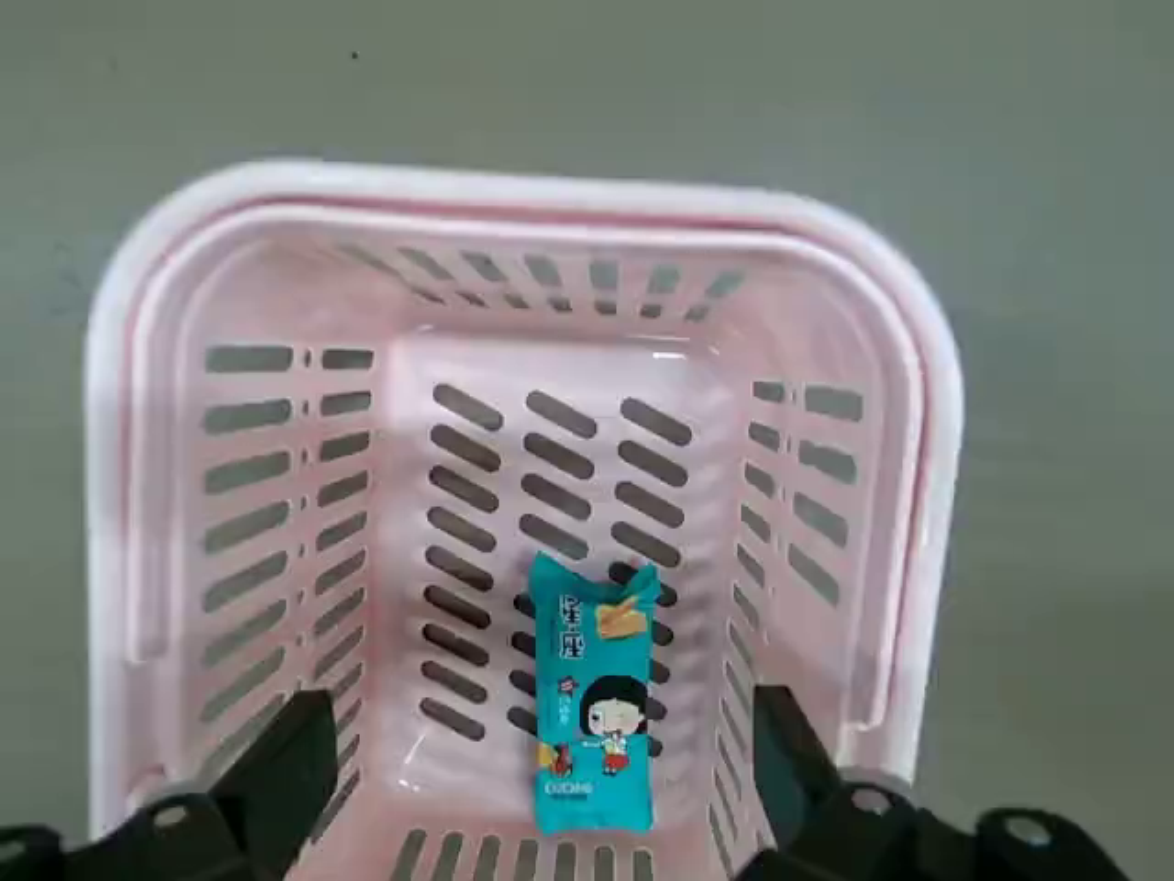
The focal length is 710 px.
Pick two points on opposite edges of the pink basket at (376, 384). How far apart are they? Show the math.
Physical size ≈ 19.9 cm
Edge pixels: (88, 513), (946, 543)
Apparent size = √((946 - 88)² + (543 - 513)²) = 859 px
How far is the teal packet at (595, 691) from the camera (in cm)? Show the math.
Physical size ≈ 10.7 cm
Edge pixels: (595, 584), (595, 828)
Apparent size = 828 - 584 = 244 px
Depth = focal length × physical size / apparent size = 710 × 10.7 / 244 = 31.1 cm
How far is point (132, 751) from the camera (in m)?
0.177
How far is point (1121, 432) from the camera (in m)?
0.306
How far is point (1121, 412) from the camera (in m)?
0.305
